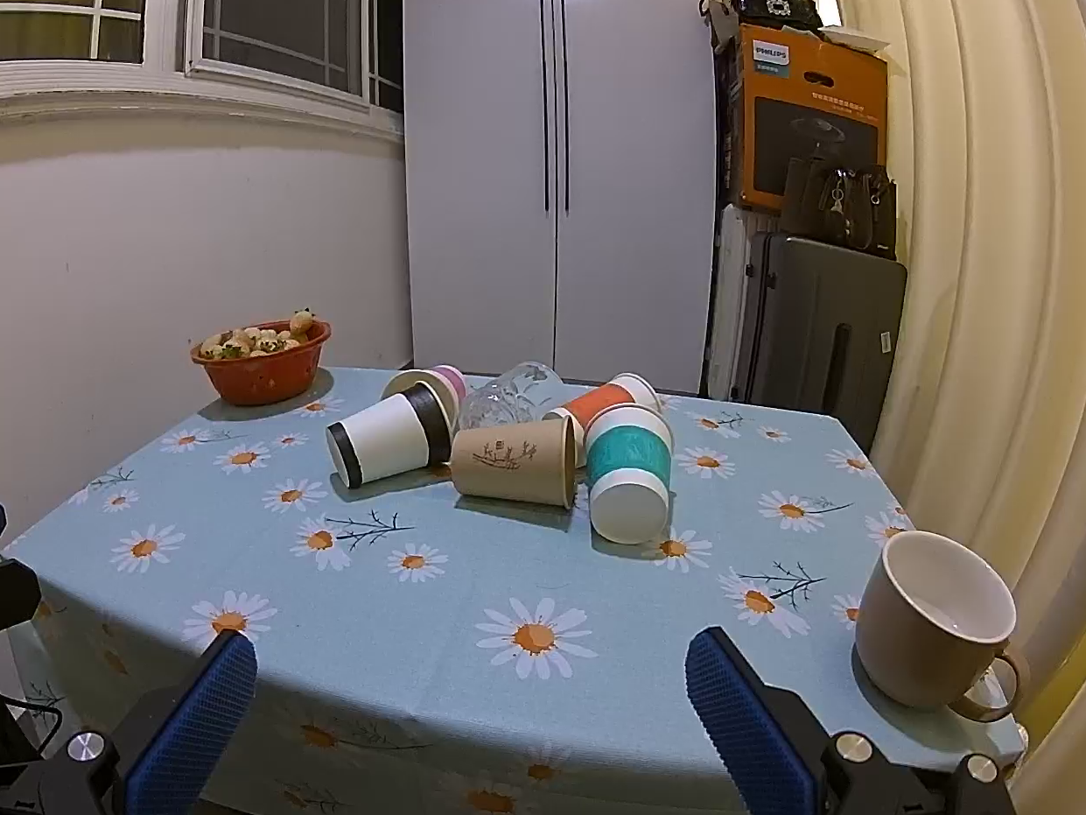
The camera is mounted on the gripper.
1. Seen from the camera, does reaching the black-banded paper cup at [402, 433] from its left put the hand between the teal-banded cup at [627, 441] and the black-banded paper cup at [402, 433]?
no
2. If I want a cropped picture showing the teal-banded cup at [627, 441] without the black-banded paper cup at [402, 433], should I cut from the right or left side?
left
